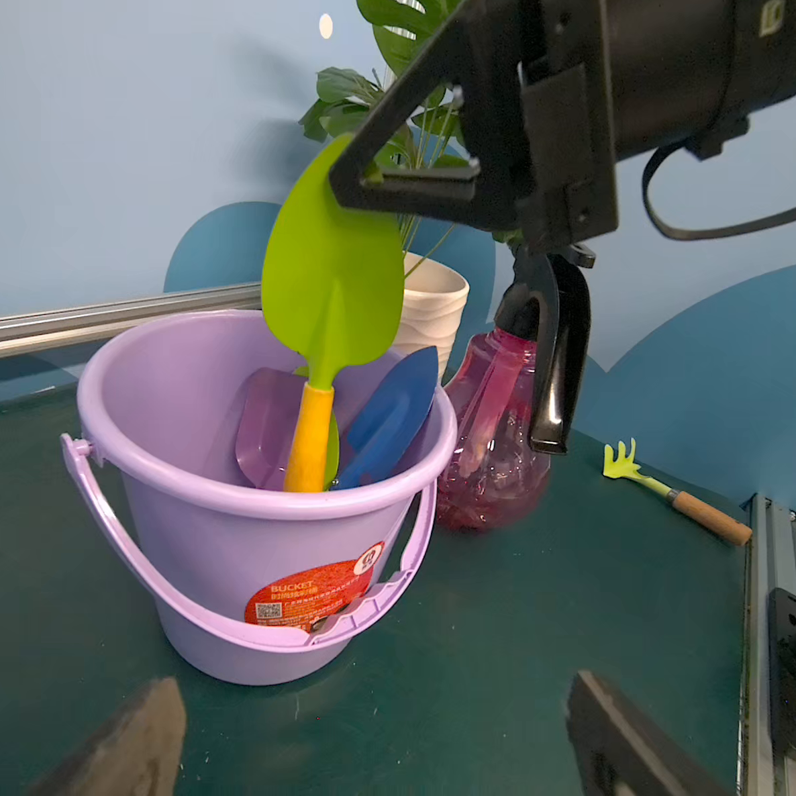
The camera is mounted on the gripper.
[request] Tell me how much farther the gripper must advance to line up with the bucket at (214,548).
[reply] 95mm
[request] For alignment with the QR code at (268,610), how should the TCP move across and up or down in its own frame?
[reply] left: 55mm and down: 94mm
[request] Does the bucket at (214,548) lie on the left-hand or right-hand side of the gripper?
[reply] left
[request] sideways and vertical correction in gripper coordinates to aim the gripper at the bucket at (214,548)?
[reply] left: 72mm and down: 48mm
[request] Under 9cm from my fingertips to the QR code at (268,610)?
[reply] no
